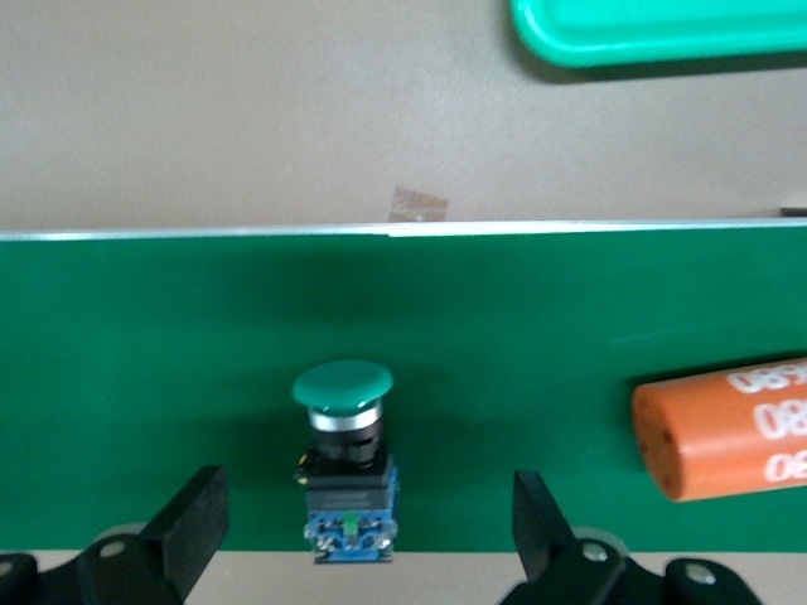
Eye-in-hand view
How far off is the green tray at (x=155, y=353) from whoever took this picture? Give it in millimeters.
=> 208 millimeters
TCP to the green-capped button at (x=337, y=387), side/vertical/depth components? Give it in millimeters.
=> left: 16 millimeters, up: 24 millimeters and forward: 31 millimeters
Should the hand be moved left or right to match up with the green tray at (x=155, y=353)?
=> left
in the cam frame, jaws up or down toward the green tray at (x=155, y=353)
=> up
